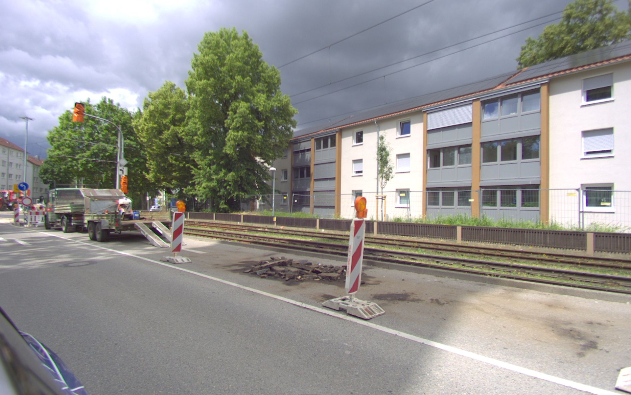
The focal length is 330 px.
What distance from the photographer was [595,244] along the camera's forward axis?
1005 centimetres

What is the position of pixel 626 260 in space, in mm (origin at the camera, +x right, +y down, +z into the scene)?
(8562, 1699, 8895)

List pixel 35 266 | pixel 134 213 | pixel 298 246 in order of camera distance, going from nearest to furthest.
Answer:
pixel 35 266
pixel 298 246
pixel 134 213

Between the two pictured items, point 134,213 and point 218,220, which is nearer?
point 134,213

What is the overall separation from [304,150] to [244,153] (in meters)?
6.23

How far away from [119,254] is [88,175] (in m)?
36.6

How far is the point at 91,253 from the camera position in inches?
394

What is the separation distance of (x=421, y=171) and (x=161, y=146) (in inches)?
1014

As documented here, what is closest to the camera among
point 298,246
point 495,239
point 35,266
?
point 35,266

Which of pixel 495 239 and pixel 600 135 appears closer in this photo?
pixel 495 239

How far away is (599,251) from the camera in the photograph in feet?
32.8

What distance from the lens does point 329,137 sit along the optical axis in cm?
3088

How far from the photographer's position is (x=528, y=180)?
58.5ft

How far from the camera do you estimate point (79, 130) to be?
4226 centimetres

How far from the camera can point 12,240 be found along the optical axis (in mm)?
13569

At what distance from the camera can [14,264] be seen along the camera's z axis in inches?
324

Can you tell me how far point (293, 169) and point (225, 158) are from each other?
305 inches

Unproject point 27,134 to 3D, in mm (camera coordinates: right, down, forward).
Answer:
(-37822, -8062, 43800)

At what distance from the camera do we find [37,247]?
11578mm

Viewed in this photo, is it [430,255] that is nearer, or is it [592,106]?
[430,255]

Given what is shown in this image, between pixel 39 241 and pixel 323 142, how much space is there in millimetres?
23070

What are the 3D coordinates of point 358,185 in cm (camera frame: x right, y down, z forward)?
(411, -91, 2829)

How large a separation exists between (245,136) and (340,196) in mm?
9884
